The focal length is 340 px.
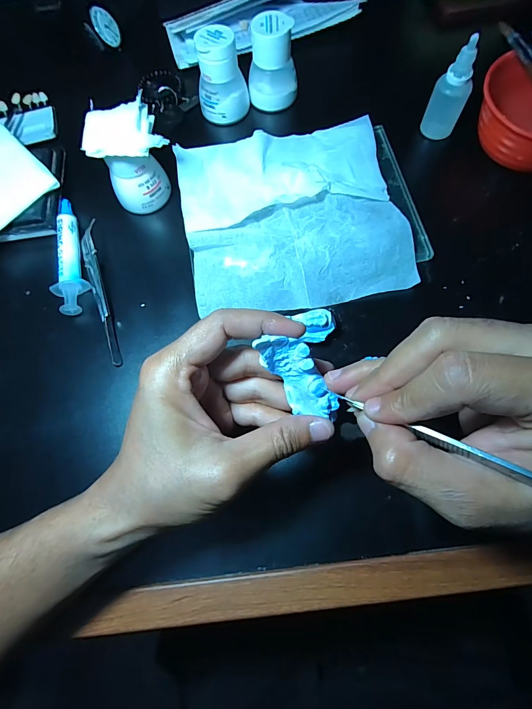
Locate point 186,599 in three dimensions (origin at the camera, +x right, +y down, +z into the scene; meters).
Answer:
(-0.051, 0.157, 0.216)

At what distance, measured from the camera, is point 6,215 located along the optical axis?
0.974 feet

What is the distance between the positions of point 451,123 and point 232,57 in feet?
0.696

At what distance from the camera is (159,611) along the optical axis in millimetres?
215

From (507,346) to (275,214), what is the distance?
21.5 centimetres

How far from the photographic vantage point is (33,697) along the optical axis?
901 millimetres

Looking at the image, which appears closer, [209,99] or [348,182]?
[348,182]

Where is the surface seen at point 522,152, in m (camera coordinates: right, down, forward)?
(0.213, -0.168, 0.280)

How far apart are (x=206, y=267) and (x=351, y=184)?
14.6 centimetres

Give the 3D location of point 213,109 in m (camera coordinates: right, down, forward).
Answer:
(-0.052, -0.242, 0.334)

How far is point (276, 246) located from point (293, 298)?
0.045m

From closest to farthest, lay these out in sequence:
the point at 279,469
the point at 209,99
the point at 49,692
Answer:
the point at 279,469 → the point at 209,99 → the point at 49,692

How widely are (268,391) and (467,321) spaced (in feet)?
0.364

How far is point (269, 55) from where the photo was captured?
31.0 centimetres

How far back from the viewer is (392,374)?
15.7cm

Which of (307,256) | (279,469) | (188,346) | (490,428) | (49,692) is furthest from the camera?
(49,692)

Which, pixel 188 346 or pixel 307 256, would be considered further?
pixel 307 256

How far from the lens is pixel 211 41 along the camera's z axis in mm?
295

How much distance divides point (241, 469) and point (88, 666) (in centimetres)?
134.0

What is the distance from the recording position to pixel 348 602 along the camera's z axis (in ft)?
0.693

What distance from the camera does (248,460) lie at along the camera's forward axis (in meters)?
0.168

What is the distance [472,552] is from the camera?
0.711 ft

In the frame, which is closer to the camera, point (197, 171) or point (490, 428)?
point (490, 428)
